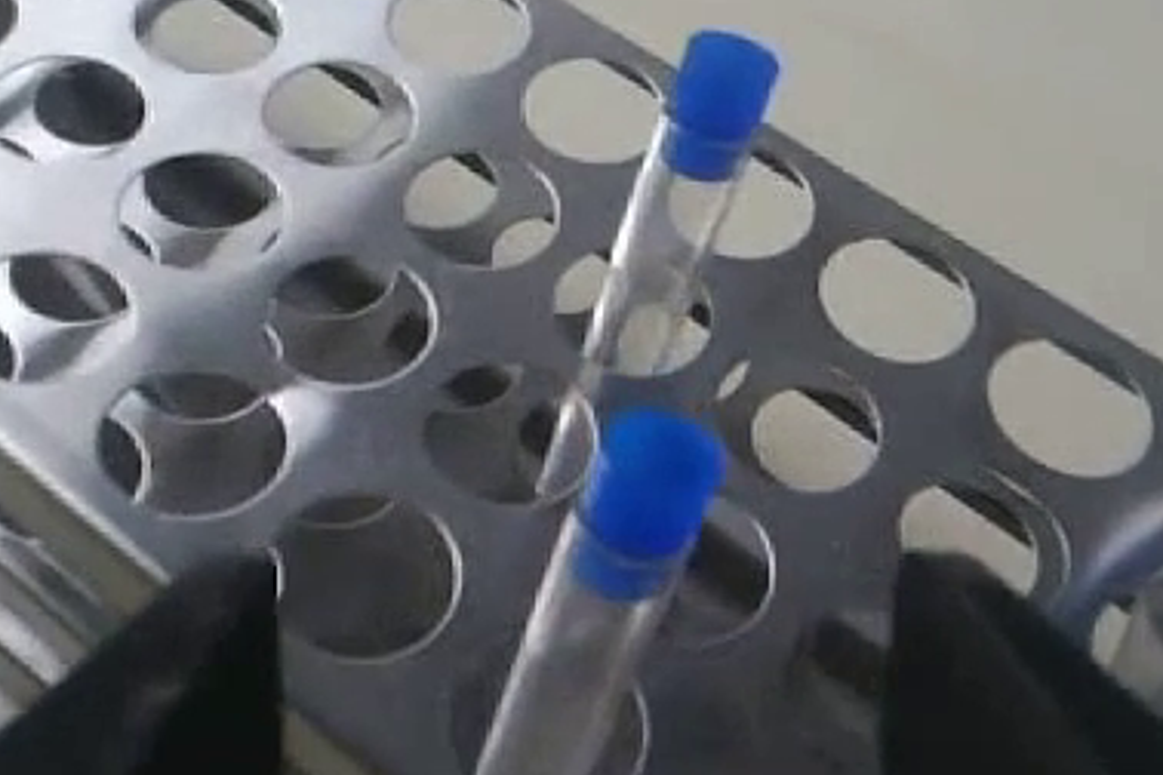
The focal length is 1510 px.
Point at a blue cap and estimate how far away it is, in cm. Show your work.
Location: (721, 90)
Edge pixels: (693, 177), (740, 34)
Size in the image = √((740 - 693)² + (177 - 34)²) = 151 px
Actual size ≈ 1.8 cm
Distance from the camera = focal length × actual size / size in the image = 1510 × 1.8 / 151 = 18.0 cm
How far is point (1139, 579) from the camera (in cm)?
18.1
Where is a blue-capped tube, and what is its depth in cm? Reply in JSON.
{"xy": [659, 465], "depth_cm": 14.1}
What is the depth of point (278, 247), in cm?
19.6
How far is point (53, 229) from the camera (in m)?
0.193
